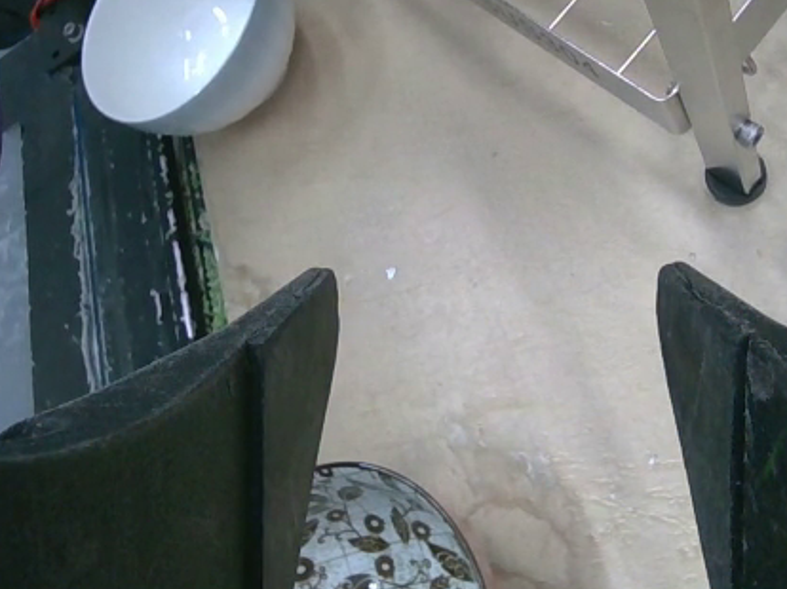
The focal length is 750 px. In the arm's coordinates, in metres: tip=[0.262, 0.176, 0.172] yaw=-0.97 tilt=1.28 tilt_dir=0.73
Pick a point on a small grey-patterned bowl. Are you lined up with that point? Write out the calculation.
Small grey-patterned bowl: at (390, 572)
Spot straight below the gripper: (664, 372)
Gap right in the image ≈ -0.114 m
Gap up in the image ≈ -0.074 m
Image right, in the arm's axes = (cos(yaw), sin(yaw)) = (cos(-0.97), sin(-0.97)) = (0.565, -0.825)
Image up, in the arm's axes = (-sin(yaw), cos(yaw)) = (0.825, 0.565)
Move = gap right × image right + gap up × image up = -0.114 × (0.565, -0.825) + (-0.074) × (0.825, 0.565) = (-0.125, 0.052) m
Target = tip + move = (0.262, 0.176) + (-0.125, 0.052) = (0.137, 0.228) m
Distance to move = √((-0.125)² + 0.052²) = 0.135 m
Lined up (within 0.02 m)? 0.135 ≥ 0.02, so no
